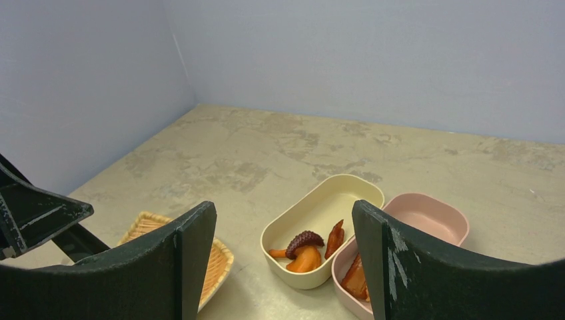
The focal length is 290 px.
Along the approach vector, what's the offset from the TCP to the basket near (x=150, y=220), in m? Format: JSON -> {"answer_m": 0.167}
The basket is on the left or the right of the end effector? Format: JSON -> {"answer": "left"}
